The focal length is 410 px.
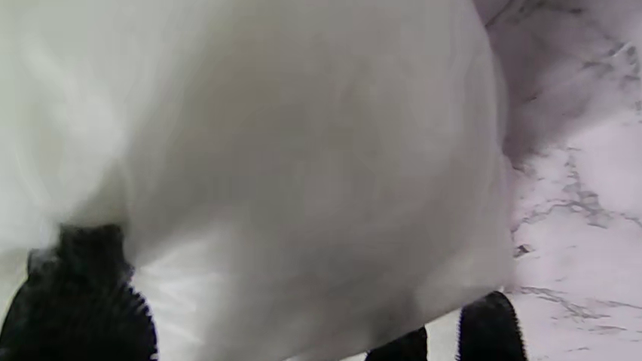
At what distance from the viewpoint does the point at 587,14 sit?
13.5 cm

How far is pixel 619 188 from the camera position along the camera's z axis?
0.184 metres

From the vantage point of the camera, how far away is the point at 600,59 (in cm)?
14.5

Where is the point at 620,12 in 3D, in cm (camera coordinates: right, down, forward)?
(9.0, -5.0, 13.4)

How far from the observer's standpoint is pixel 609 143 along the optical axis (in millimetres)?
168

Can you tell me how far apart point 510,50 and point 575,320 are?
0.207 m

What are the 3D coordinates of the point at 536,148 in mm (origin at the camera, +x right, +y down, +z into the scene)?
(86, -12, 172)

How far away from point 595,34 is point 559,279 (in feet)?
0.488

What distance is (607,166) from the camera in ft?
0.578

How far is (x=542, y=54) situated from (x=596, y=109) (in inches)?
1.32

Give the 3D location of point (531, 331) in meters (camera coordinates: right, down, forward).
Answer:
(0.143, 0.103, 0.280)

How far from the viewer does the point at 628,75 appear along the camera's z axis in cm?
14.8

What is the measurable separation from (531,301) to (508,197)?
101mm

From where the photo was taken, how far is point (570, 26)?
0.453 feet

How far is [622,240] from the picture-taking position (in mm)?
207

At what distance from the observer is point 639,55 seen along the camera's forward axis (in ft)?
0.468
